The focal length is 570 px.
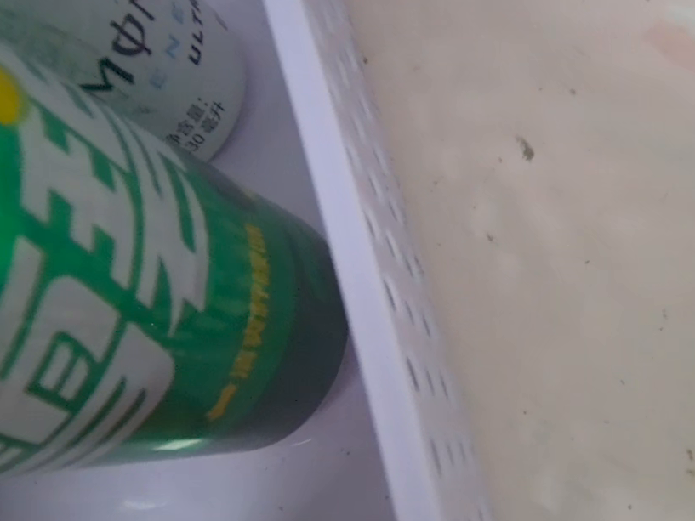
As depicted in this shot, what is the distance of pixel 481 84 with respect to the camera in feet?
0.56

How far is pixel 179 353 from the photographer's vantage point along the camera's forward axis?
0.10 meters

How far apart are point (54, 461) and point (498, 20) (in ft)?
0.49

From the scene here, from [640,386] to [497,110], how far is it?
0.08 metres

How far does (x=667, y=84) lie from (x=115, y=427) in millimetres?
148

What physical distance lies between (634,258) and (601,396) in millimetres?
35

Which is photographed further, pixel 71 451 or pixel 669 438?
pixel 669 438

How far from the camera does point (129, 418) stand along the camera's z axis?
100 mm

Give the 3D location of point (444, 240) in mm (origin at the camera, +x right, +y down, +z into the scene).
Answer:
(29, -5, 164)

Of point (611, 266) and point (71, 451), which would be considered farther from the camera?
point (611, 266)

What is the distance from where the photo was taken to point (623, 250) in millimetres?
140

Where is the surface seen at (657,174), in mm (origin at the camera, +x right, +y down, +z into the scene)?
(83, -22, 141)

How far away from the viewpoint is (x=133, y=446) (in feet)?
0.35

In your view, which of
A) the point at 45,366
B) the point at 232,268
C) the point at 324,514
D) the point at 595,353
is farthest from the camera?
the point at 324,514

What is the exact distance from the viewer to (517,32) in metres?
0.17

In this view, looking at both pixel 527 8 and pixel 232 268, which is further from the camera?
pixel 527 8

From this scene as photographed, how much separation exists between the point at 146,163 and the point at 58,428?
0.04 metres

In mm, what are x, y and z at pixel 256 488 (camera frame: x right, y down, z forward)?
(-25, 62, 172)

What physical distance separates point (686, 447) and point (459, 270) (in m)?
0.07

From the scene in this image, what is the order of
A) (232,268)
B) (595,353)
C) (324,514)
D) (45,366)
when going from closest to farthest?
(45,366)
(232,268)
(595,353)
(324,514)

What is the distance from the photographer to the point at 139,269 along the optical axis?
9.5 cm

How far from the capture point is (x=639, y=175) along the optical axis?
0.469ft

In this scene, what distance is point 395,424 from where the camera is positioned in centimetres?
7.4
